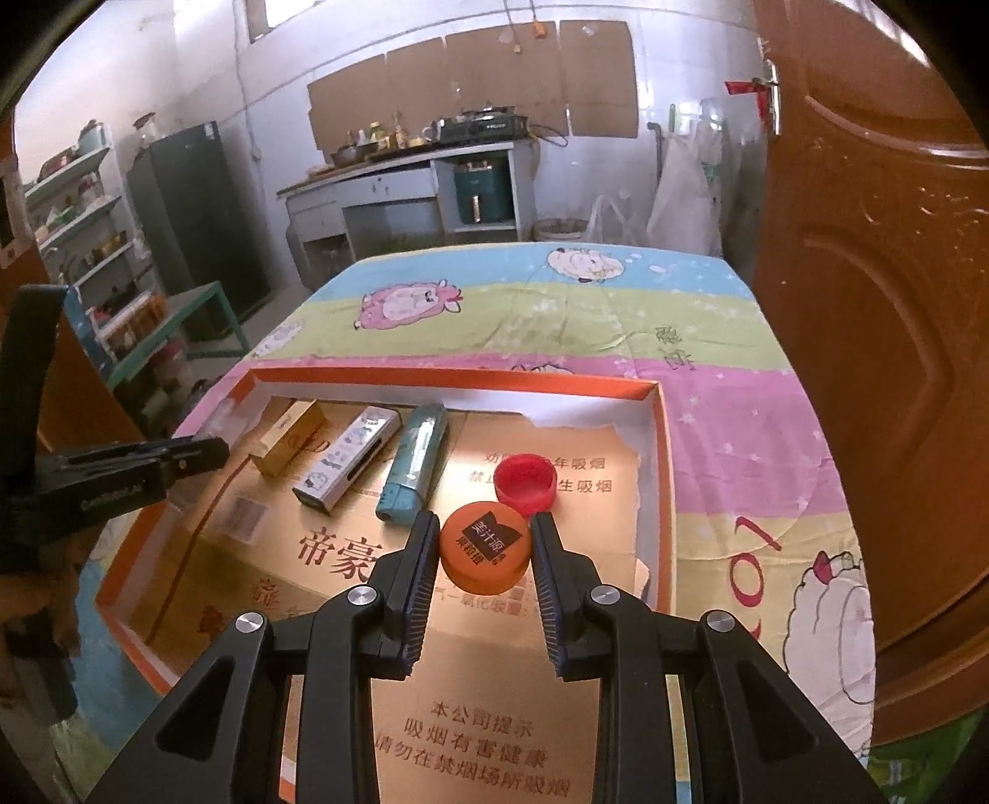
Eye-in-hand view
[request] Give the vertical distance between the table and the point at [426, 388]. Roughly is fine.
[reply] It's 2 cm up.
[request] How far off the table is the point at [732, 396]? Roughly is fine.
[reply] It's 0 cm up.
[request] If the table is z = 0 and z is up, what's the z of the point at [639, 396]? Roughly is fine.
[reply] It's 3 cm up.
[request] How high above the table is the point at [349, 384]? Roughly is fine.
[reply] Its height is 2 cm.
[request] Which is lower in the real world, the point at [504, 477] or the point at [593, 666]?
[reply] The point at [504, 477] is lower.
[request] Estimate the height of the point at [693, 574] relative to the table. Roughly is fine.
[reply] It's 0 cm up.
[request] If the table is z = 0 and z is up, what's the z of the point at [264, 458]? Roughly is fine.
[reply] It's 2 cm up.
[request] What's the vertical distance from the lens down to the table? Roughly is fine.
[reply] It's 16 cm up.
